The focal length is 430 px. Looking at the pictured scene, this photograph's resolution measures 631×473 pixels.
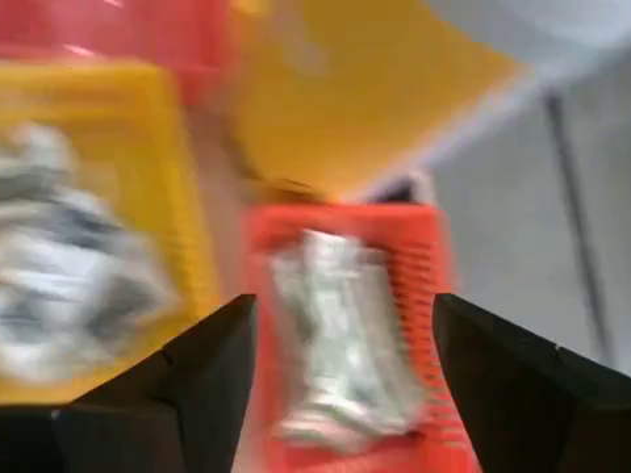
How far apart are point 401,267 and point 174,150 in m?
0.148

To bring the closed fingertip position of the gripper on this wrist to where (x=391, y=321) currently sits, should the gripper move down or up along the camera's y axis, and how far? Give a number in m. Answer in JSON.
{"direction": "down", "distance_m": 0.034}

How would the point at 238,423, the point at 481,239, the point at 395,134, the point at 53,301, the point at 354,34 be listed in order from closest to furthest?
the point at 238,423 < the point at 354,34 < the point at 395,134 < the point at 53,301 < the point at 481,239

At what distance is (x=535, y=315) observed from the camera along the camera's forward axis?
1437 mm

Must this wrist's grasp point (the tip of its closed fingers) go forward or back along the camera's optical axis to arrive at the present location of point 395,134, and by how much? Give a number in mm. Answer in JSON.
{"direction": "forward", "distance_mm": 35}

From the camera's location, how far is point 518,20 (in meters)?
0.094

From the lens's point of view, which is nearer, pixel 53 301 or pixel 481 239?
pixel 53 301

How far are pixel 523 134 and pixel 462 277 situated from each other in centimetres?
63.3

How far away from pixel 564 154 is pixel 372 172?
1755 mm

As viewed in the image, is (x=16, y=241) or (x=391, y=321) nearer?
(x=16, y=241)

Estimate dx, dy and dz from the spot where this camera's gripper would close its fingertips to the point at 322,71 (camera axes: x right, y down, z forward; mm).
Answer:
(-7, -71, 25)

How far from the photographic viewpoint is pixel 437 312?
10.4 centimetres

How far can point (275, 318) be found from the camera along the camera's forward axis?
0.751 feet

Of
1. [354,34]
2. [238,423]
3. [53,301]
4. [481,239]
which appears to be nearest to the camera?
[238,423]

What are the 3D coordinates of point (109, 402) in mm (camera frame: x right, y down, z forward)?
(-27, 22, 56)

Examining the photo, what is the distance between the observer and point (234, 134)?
0.716 ft

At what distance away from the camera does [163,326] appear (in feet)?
0.716

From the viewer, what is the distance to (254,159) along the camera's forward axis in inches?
8.29

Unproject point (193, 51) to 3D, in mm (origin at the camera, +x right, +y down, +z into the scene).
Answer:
(-78, -119, 271)

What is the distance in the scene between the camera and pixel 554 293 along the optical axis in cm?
148.4

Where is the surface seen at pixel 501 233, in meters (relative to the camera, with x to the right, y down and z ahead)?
(0.632, -0.011, 1.449)

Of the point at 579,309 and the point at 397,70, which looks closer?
the point at 397,70

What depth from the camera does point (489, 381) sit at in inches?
3.13

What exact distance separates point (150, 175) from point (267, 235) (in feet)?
0.258

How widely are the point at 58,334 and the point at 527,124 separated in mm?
1736

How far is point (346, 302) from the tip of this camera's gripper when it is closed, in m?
0.137

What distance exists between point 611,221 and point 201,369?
1.976 meters
